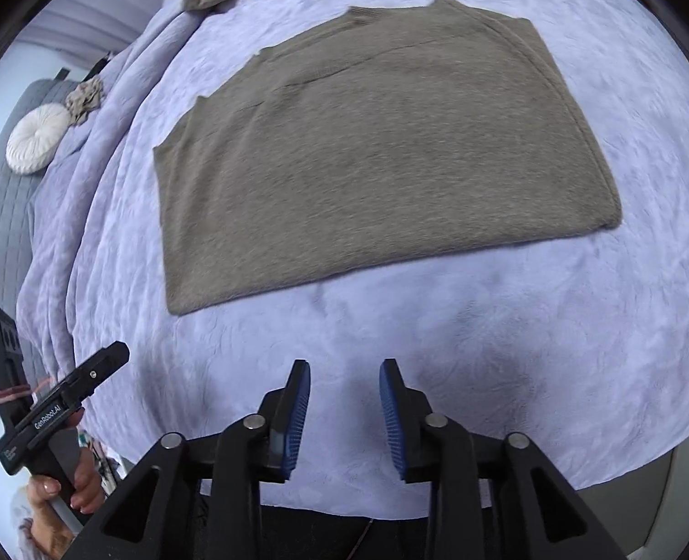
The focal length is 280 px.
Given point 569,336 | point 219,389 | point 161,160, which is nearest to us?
point 569,336

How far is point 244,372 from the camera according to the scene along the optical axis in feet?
0.676

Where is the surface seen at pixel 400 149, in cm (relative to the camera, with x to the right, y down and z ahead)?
(3.9, -9.2, 17.9)

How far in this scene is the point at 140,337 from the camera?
0.955ft

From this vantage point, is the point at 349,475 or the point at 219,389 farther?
the point at 219,389

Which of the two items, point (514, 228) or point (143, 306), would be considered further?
point (143, 306)

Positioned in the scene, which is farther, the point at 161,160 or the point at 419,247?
the point at 161,160

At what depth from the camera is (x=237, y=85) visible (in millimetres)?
257

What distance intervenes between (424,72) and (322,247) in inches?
6.76

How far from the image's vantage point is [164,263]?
0.893 ft

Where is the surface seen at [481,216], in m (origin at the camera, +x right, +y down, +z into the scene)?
(0.084, -0.040, 0.155)

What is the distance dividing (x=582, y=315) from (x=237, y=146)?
0.324 m

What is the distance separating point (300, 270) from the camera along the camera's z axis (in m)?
0.190

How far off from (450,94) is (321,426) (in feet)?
0.869

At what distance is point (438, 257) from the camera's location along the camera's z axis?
166 millimetres

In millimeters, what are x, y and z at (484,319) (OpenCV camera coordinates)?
(88, 24, 159)

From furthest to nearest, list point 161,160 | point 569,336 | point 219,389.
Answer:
point 161,160 > point 219,389 > point 569,336

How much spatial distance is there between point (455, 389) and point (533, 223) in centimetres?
11.7

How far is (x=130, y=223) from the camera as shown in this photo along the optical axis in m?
0.345

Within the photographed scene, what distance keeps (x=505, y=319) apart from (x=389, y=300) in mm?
79

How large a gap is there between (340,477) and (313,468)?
2.2 cm

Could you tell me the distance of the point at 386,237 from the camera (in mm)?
173

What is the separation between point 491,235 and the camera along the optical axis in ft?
0.496
